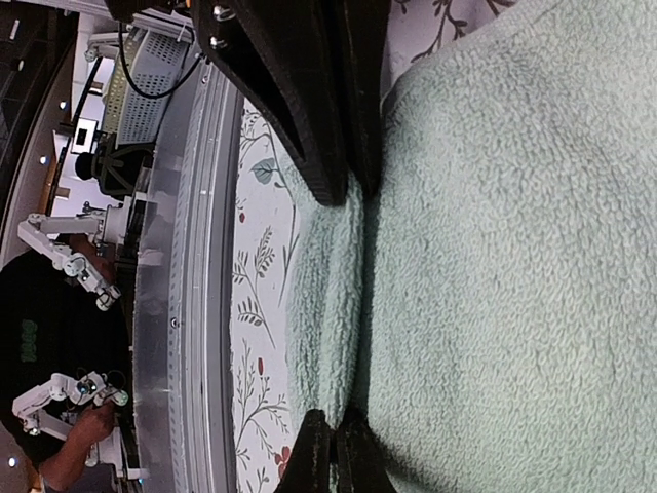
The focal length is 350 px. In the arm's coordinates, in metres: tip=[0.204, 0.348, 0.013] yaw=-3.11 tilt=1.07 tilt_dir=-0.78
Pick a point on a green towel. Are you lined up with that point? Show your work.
Green towel: pixel (505, 377)
Where the gripper would land, going straight down: (342, 421)
Error right in the picture ~ 0.053 m
Error up in the picture ~ 0.016 m
Picture right, in the arm's axes = (cos(yaw), sin(yaw)) = (cos(-3.11), sin(-3.11)) = (-1.000, -0.032)
Picture up, in the arm's axes = (-sin(yaw), cos(yaw)) = (0.032, -1.000)
Move = error right * picture right + error up * picture up = 0.053 * (-1.000, -0.032) + 0.016 * (0.032, -1.000) = (-0.052, -0.018) m
Target = tip + move = (0.204, 0.348) + (-0.052, -0.018) = (0.152, 0.330) m
Length of the move = sqrt((-0.052)**2 + (-0.018)**2) = 0.055 m
Lined up (within 0.02 m)? 0.055 >= 0.02, so no
